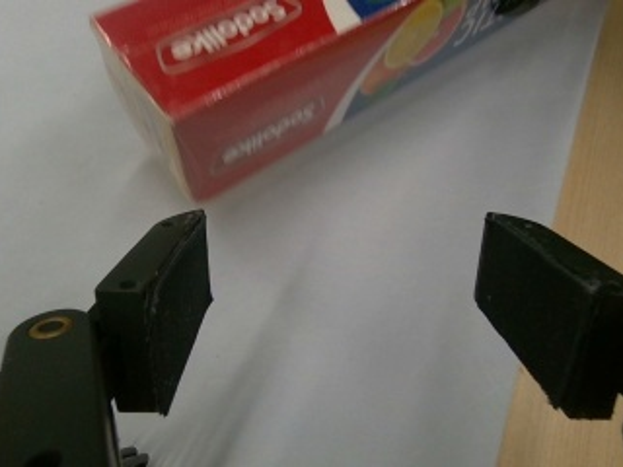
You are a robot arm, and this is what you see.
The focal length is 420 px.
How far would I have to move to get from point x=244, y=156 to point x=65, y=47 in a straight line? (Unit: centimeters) 12.2 centimeters.
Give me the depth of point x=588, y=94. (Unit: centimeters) 28.0 centimeters.
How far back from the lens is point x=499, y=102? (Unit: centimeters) 24.3 centimeters.
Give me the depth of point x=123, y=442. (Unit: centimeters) 15.1 centimeters.
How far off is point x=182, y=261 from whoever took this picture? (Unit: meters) 0.085 meters.
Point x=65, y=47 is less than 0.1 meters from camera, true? No.
